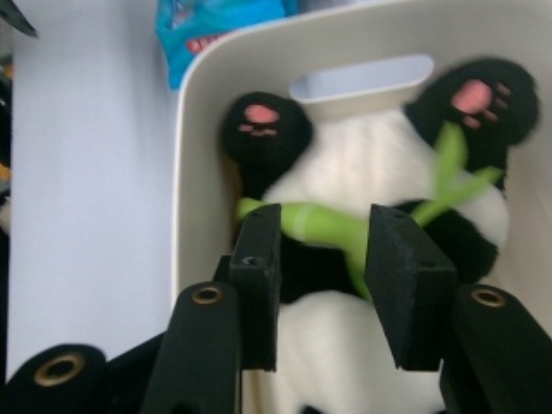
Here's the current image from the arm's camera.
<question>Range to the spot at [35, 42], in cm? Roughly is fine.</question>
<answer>About 41 cm</answer>
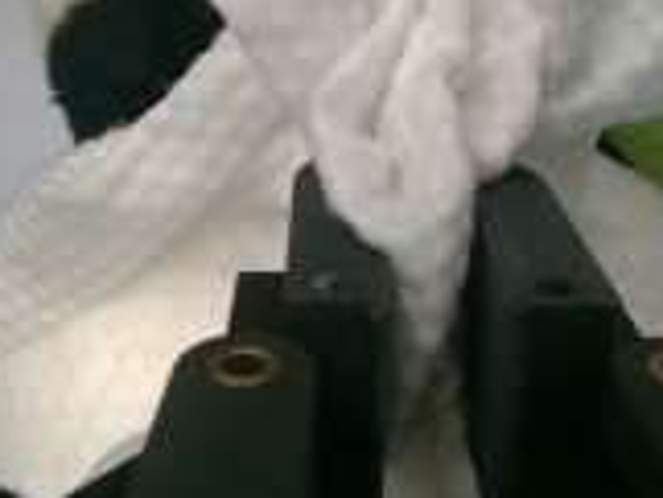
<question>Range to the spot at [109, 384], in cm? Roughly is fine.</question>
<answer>About 10 cm</answer>
